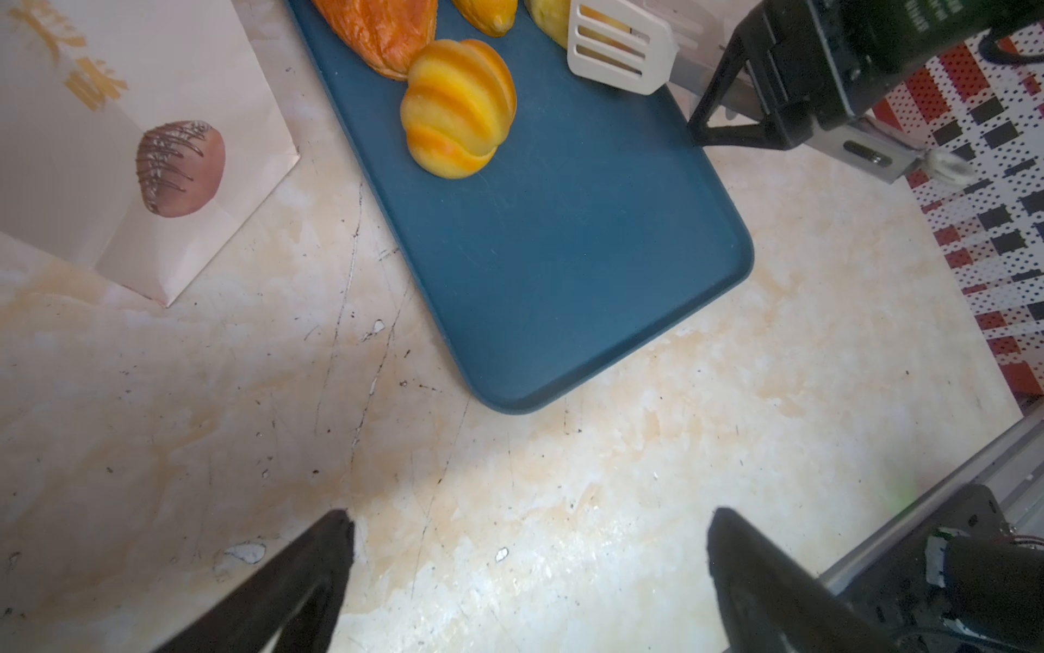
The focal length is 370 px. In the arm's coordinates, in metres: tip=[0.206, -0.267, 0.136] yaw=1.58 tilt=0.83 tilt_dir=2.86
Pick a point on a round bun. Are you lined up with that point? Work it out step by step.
Round bun: at (179, 159)
Spot straight below the gripper: (460, 489)
Offset right in the picture ≈ -0.138 m
Offset up in the picture ≈ 0.135 m
Picture right, in the arm's axes = (cos(yaw), sin(yaw)) = (cos(1.58), sin(1.58)) = (-0.009, 1.000)
Picture up, in the arm's axes = (-sin(yaw), cos(yaw)) = (-1.000, -0.009)
Move = offset right × picture right + offset up × picture up = -0.138 × (-0.009, 1.000) + 0.135 × (-1.000, -0.009) = (-0.134, -0.139) m
Goal = tip + move = (0.206, -0.267) + (-0.134, -0.139) = (0.072, -0.406) m
Distance to move = √((-0.134)² + (-0.139)²) = 0.193 m
Lined up (within 0.02 m)? 0.193 ≥ 0.02, so no
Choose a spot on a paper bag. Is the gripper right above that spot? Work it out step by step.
Paper bag: at (147, 146)
Spot straight below the gripper: (460, 489)
Offset right in the picture ≈ -0.141 m
Offset up in the picture ≈ 0.129 m
Picture right, in the arm's axes = (cos(yaw), sin(yaw)) = (cos(1.58), sin(1.58)) = (-0.009, 1.000)
Picture up, in the arm's axes = (-sin(yaw), cos(yaw)) = (-1.000, -0.009)
Move = offset right × picture right + offset up × picture up = -0.141 × (-0.009, 1.000) + 0.129 × (-1.000, -0.009) = (-0.128, -0.142) m
Goal = tip + move = (0.206, -0.267) + (-0.128, -0.142) = (0.078, -0.409) m
Distance to move = √((-0.128)² + (-0.142)²) = 0.191 m
Lined up (within 0.02 m)? 0.191 ≥ 0.02, so no
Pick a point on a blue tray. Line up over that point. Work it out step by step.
Blue tray: at (563, 252)
Spot straight below the gripper: (460, 489)
Offset right in the picture ≈ 0.064 m
Offset up in the picture ≈ 0.145 m
Picture right, in the arm's axes = (cos(yaw), sin(yaw)) = (cos(1.58), sin(1.58)) = (-0.009, 1.000)
Picture up, in the arm's axes = (-sin(yaw), cos(yaw)) = (-1.000, -0.009)
Move = offset right × picture right + offset up × picture up = 0.064 × (-0.009, 1.000) + 0.145 × (-1.000, -0.009) = (-0.146, 0.063) m
Goal = tip + move = (0.206, -0.267) + (-0.146, 0.063) = (0.060, -0.204) m
Distance to move = √((-0.146)² + 0.063²) = 0.159 m
Lined up to begin with (within 0.02 m)? 0.159 ≥ 0.02, so no
